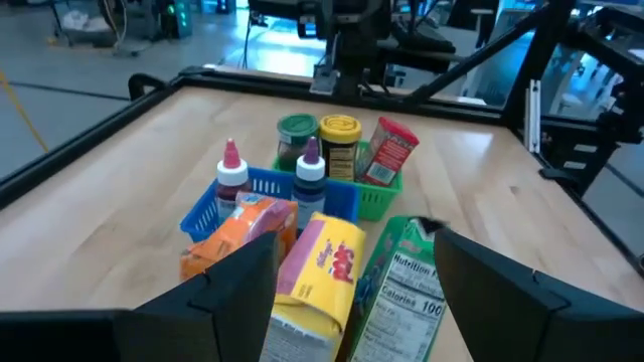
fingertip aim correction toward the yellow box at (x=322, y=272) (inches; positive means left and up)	[0.4, -1.7]
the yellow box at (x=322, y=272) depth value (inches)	6.5
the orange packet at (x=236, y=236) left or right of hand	left
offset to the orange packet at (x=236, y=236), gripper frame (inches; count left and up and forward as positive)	[2.2, -1.0, 2.0]
